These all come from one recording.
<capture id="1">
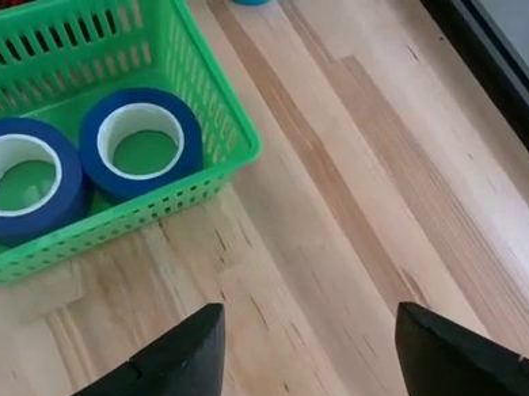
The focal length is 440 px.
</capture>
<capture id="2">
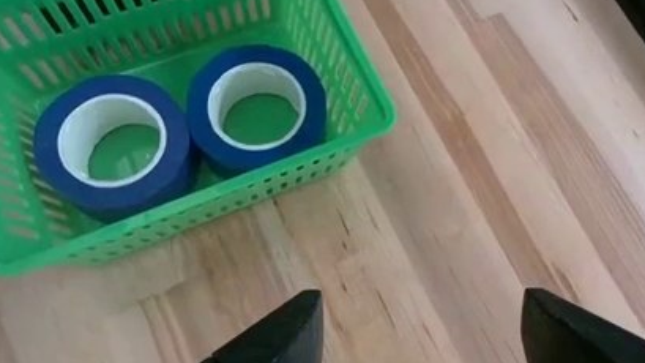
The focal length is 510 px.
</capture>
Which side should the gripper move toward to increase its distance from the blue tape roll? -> right
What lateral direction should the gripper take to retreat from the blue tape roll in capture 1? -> right
